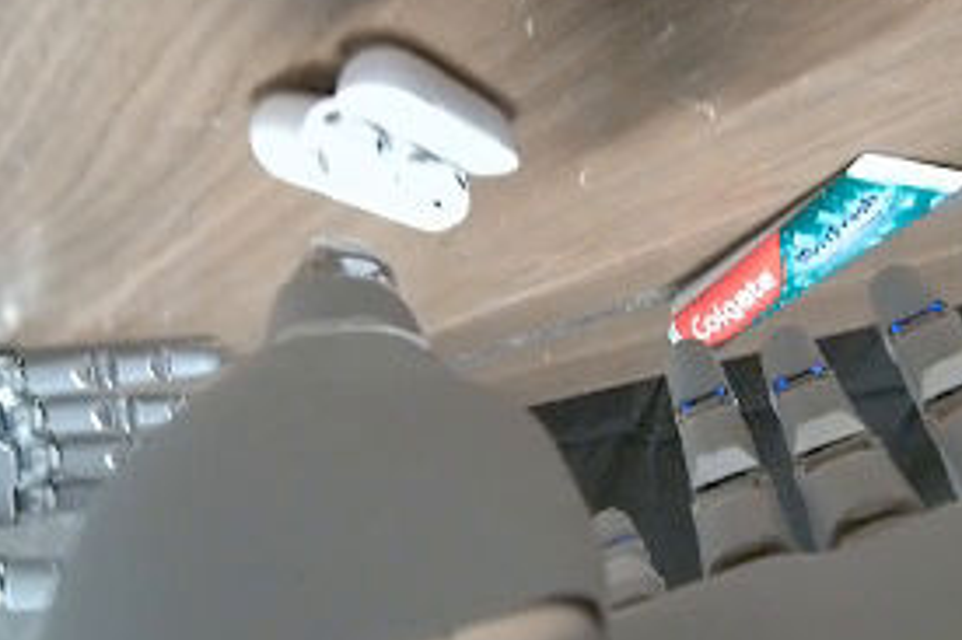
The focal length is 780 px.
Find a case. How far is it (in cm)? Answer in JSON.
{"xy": [383, 138], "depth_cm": 20.4}
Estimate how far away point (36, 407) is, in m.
0.411
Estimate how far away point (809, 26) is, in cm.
20.4
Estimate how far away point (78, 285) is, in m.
0.318
